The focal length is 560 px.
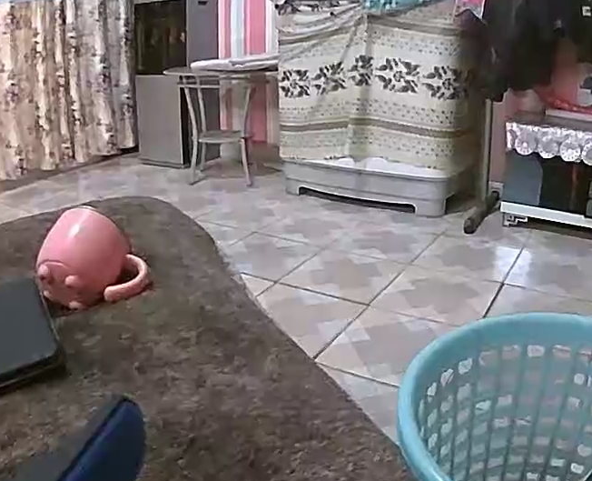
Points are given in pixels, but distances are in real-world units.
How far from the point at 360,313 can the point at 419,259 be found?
39.3 cm

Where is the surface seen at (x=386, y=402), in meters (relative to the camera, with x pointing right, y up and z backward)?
(0.178, -0.328, -1.090)

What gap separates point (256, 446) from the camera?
300 millimetres

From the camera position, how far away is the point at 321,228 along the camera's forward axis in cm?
201.1

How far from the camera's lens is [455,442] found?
429mm

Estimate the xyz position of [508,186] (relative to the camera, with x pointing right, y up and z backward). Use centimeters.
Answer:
(78.7, 20.1, -197.5)

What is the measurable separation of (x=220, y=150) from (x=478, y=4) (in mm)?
1618

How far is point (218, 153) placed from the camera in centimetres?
292.8

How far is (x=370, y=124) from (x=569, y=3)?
2.858ft

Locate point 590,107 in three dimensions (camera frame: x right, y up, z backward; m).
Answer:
(1.187, 0.546, -2.006)

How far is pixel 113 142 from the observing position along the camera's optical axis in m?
3.043

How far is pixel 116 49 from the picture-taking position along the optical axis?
2.889 m

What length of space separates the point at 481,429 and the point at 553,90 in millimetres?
2006

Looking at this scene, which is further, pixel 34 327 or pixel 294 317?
pixel 294 317

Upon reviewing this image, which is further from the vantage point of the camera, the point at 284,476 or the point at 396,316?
the point at 396,316

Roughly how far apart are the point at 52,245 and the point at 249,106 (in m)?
2.427

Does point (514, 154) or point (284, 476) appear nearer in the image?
point (284, 476)

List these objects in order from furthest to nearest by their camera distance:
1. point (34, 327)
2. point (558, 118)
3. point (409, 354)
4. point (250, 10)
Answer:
point (250, 10), point (558, 118), point (409, 354), point (34, 327)

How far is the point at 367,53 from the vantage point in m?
1.995

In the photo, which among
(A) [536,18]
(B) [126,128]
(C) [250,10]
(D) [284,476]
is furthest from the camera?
(B) [126,128]

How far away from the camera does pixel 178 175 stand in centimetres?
275.0

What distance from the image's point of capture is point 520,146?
6.203ft

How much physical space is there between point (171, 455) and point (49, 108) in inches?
109.96
